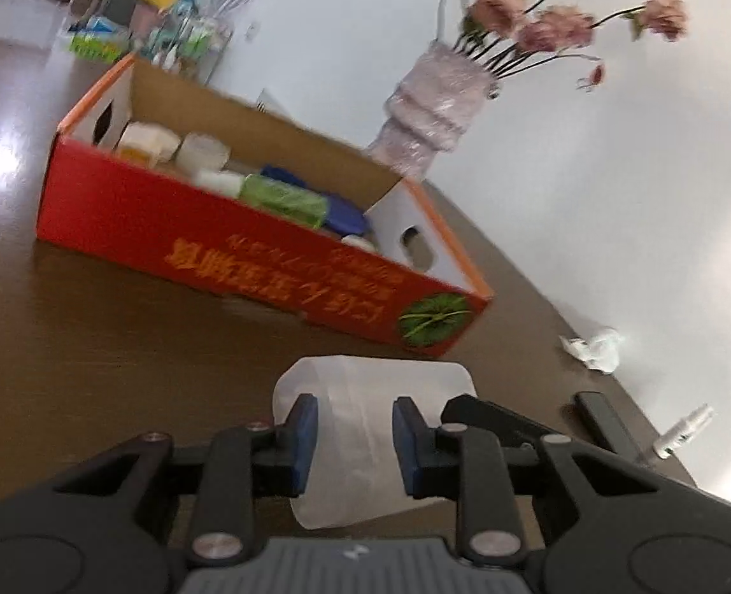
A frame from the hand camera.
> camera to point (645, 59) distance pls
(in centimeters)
64.0 cm
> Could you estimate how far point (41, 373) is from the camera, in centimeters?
18.2 cm
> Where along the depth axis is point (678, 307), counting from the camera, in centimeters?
60.4 cm
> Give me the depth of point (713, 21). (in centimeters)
53.7 cm
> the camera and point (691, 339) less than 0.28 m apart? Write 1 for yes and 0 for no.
0
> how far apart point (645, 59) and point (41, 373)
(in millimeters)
900 mm
